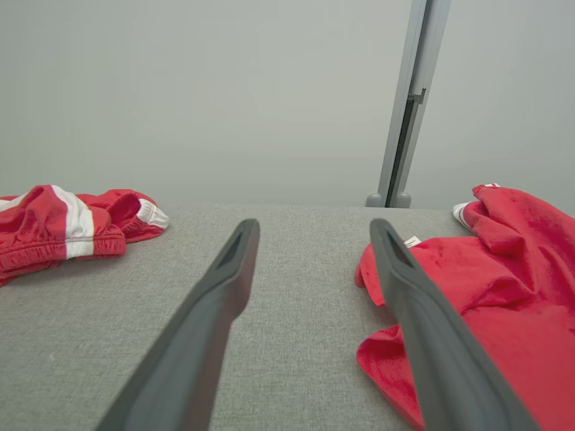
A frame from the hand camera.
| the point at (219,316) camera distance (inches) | 3 |
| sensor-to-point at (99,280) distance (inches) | 11 |
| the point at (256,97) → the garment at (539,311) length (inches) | 24 |
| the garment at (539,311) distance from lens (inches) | 8 |
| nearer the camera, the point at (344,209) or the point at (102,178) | point at (344,209) |
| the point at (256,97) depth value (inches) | 25 |
